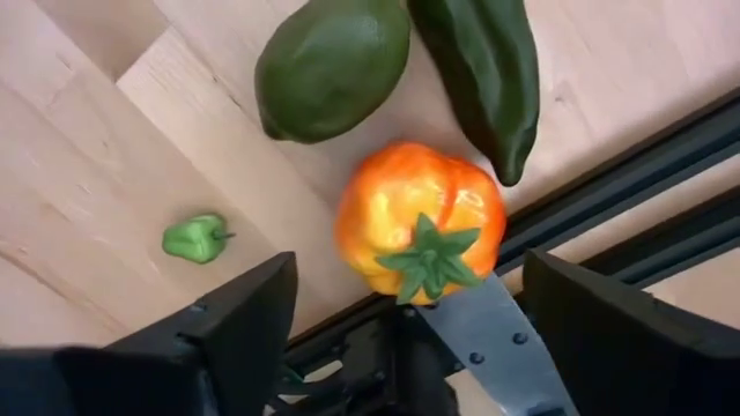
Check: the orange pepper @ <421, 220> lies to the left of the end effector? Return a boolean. False
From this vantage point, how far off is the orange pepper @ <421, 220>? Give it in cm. 15.8 centimeters
